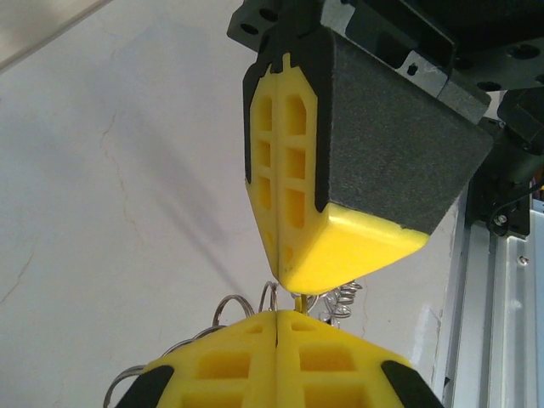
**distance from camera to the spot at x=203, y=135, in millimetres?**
469 millimetres

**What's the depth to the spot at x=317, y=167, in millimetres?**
75 millimetres

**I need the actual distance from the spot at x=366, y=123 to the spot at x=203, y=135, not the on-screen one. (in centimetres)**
42.1 centimetres

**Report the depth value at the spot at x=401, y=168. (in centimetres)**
7.8 centimetres

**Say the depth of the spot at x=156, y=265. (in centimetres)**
35.8 centimetres

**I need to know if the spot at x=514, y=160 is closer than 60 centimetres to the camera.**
yes

